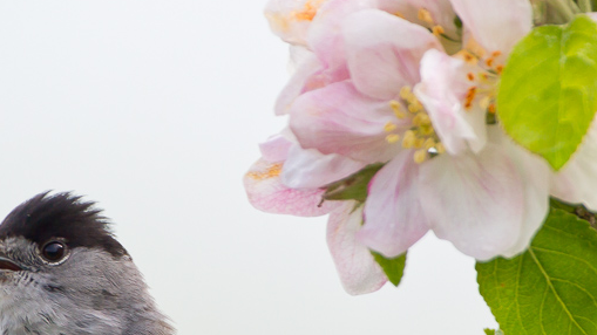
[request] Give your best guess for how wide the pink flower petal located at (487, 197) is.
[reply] roughly 2.4 cm
